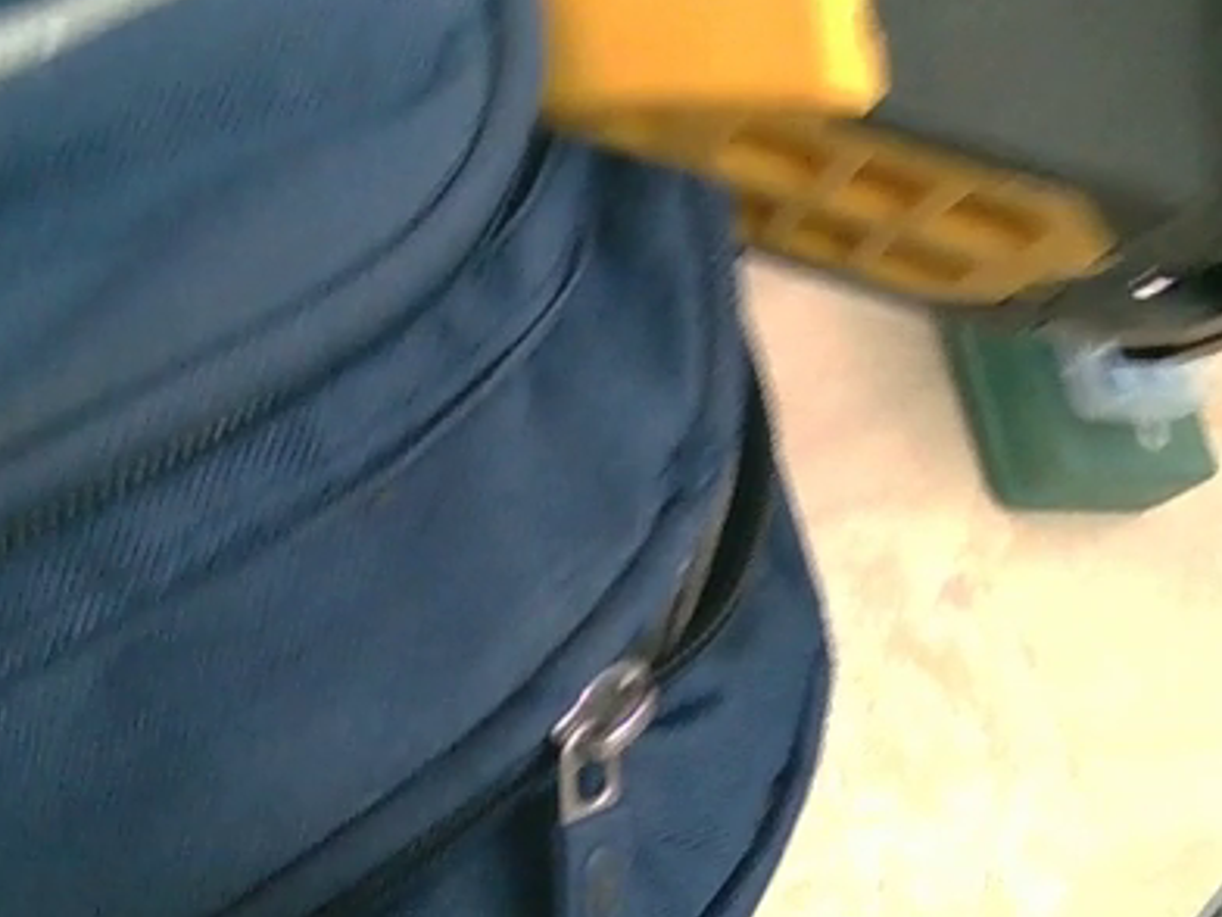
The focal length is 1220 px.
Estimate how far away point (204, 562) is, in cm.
11.3
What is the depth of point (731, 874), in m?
0.154
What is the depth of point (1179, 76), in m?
0.110
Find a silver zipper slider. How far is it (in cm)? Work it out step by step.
Pixel: (615, 709)
Opposite edges: (561, 823), (631, 659)
Size in pixels = sqrt((631 - 561)^2 + (823 - 659)^2) = 178 px
Real size: about 1.9 cm
Depth = focal length * real size / size in pixels = 1220 * 1.9 / 178 = 13.0 cm
